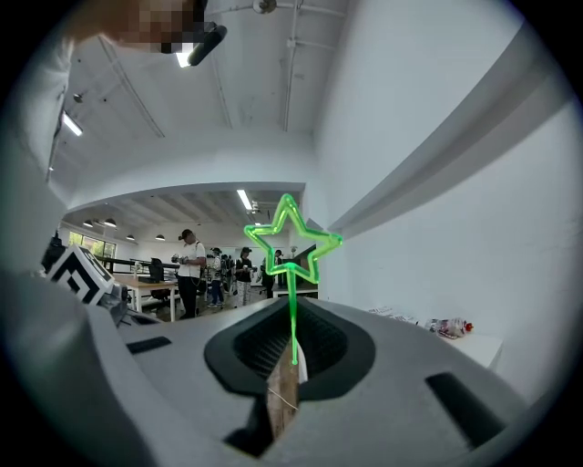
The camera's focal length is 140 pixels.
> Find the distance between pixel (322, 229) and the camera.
1510 millimetres.
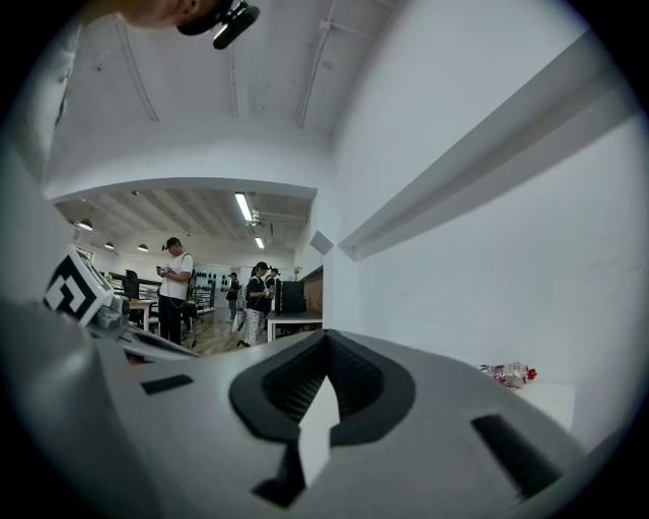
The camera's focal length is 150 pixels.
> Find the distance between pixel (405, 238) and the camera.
770 millimetres.
